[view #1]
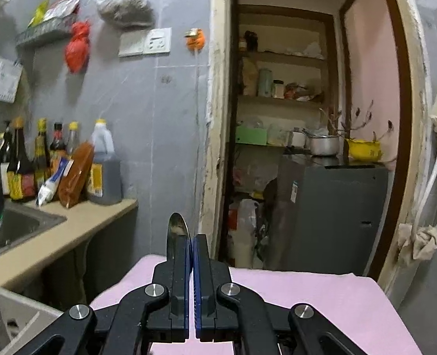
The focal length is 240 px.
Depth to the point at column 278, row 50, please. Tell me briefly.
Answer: 1828 mm.
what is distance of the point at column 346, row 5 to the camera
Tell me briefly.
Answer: Estimated at 1299 mm.
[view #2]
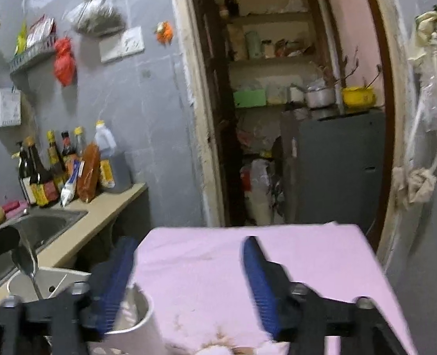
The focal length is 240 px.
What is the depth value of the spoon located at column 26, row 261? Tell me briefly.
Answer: 200 mm or so.
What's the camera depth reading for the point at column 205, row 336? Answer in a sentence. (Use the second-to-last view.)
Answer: The camera is 65 mm from the point at column 205, row 336.
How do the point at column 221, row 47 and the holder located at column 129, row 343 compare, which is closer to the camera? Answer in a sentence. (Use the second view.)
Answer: It's the holder located at column 129, row 343.
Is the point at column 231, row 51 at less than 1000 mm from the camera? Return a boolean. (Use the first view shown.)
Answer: true
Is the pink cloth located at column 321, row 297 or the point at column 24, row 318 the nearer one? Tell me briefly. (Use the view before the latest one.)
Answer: Looks like the point at column 24, row 318.
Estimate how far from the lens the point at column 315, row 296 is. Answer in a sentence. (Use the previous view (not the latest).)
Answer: It's about 336 mm away.
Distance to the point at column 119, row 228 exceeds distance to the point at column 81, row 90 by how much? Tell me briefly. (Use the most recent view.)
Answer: 173 mm more distance.
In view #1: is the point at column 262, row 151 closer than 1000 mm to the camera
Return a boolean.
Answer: false
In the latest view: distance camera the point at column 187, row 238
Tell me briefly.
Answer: 480 mm or so.
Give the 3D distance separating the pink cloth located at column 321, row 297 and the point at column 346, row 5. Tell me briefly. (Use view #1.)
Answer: Estimated: 1978 mm.
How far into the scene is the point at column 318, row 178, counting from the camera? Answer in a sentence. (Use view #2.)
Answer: I'd estimate 1099 mm.
